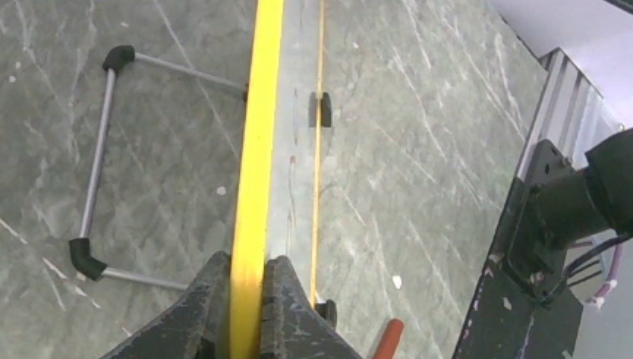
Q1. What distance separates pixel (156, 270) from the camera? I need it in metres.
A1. about 0.366 metres

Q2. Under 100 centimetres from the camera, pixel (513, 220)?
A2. yep

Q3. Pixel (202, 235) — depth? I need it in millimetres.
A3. about 396 millimetres

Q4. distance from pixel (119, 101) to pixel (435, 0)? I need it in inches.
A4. about 16.4 inches

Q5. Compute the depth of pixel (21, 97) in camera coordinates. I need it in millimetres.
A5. about 355 millimetres

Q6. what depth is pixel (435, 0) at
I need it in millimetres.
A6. about 695 millimetres

